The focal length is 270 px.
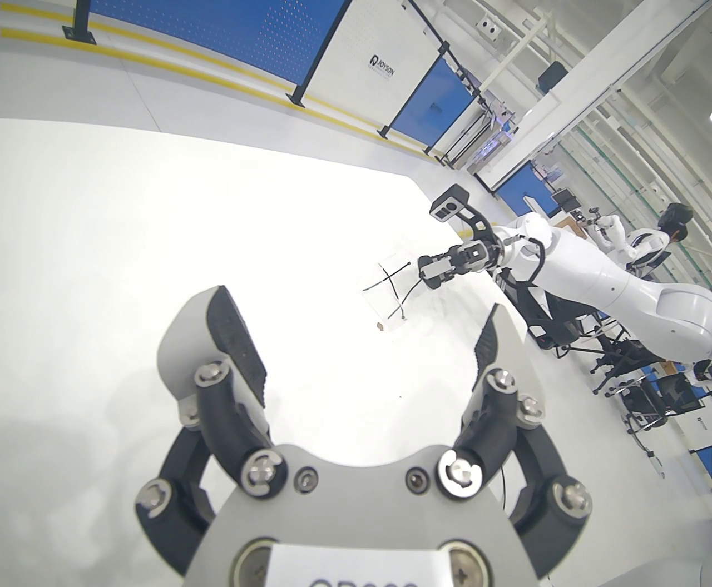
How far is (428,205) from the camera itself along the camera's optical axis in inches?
31.65

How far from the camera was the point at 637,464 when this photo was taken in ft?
7.599

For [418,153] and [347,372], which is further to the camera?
[418,153]

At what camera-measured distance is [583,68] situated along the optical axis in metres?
3.078

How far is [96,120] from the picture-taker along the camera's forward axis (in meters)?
0.960

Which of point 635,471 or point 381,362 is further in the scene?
point 635,471

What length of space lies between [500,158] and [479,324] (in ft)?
14.973

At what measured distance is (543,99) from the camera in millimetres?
3478

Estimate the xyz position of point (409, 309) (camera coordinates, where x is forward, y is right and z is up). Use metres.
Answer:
(0.438, 0.080, -0.027)

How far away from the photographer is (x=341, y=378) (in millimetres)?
285

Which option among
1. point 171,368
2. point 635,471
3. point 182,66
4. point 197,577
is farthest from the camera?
point 635,471

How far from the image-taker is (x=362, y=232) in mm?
493

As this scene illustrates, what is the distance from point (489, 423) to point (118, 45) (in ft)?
7.321

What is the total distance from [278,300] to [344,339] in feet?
0.296

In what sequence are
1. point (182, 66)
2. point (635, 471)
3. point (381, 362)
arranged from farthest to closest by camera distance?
point (635, 471), point (182, 66), point (381, 362)

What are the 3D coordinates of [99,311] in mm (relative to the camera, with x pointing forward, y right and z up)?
(191, -199, -13)

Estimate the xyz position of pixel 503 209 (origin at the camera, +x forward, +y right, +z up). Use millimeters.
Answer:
(4263, 2301, 1355)

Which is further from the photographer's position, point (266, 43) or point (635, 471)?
point (635, 471)

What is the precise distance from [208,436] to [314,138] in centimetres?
239.0

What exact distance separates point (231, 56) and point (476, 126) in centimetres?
355.5

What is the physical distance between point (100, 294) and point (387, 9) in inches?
111.63

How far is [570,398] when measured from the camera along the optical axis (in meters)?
2.300

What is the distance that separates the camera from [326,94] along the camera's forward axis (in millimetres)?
2362
